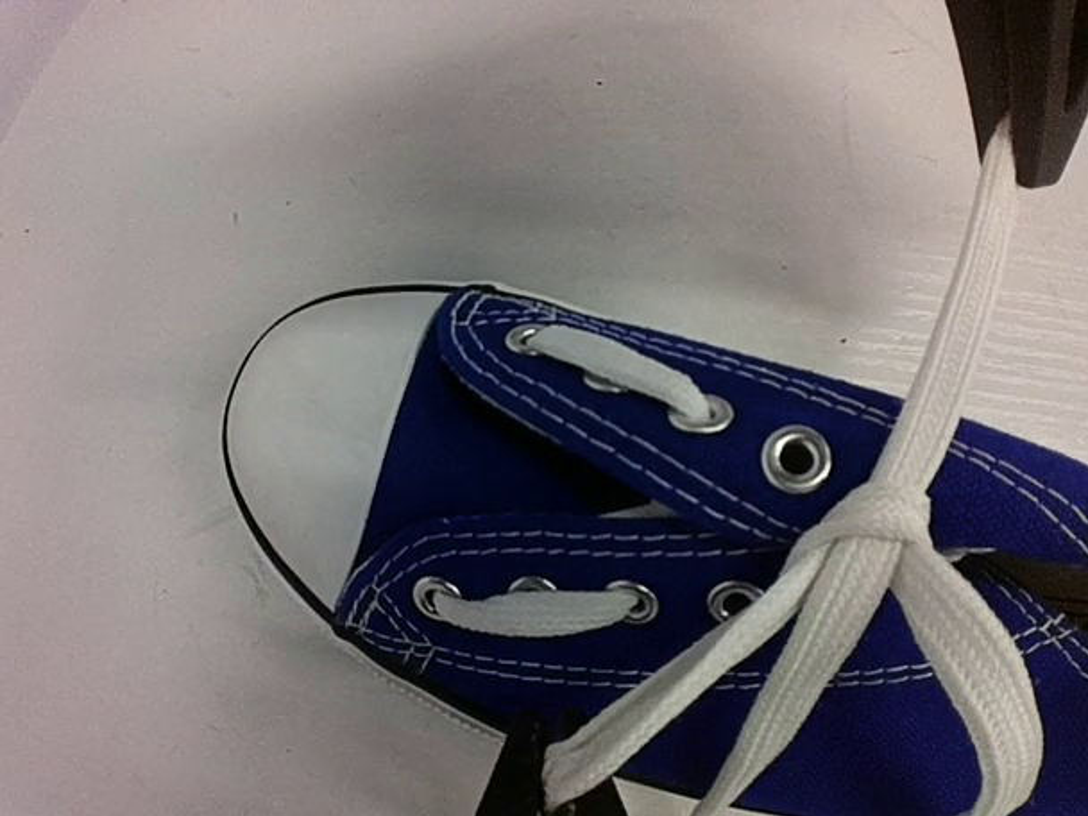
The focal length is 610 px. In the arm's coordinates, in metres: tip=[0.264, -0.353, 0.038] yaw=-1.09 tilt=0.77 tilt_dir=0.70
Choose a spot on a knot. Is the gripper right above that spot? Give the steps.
Knot: at (881, 510)
Where the gripper would land: (594, 694)
Gap right in the picture ≈ 0.046 m
Gap up in the picture ≈ 0.030 m
Picture right, in the arm's axes = (cos(yaw), sin(yaw)) = (cos(-1.09), sin(-1.09)) = (0.462, -0.887)
Picture up, in the arm's axes = (-sin(yaw), cos(yaw)) = (0.887, 0.462)
Move = gap right · picture right + gap up · picture up = 0.046 · (0.462, -0.887) + 0.030 · (0.887, 0.462) = (0.048, -0.027) m
Goal = tip + move = (0.264, -0.353) + (0.048, -0.027) = (0.312, -0.380) m
Length of the move = √(0.048² + (-0.027)²) = 0.055 m
Lined up (within 0.02 m)? 0.055 ≥ 0.02, so no
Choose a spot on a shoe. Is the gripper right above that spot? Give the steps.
Shoe: at (550, 509)
Where the gripper would land: (594, 694)
Gap right in the picture ≈ -0.001 m
Gap up in the picture ≈ 0.037 m
Picture right, in the arm's axes = (cos(yaw), sin(yaw)) = (cos(-1.09), sin(-1.09)) = (0.462, -0.887)
Picture up, in the arm's axes = (-sin(yaw), cos(yaw)) = (0.887, 0.462)
Move = gap right · picture right + gap up · picture up = -0.001 · (0.462, -0.887) + 0.037 · (0.887, 0.462) = (0.032, 0.018) m
Goal = tip + move = (0.264, -0.353) + (0.032, 0.018) = (0.296, -0.335) m
Length of the move = √(0.032² + 0.018²) = 0.037 m
Lined up (within 0.02 m)? 0.037 ≥ 0.02, so no
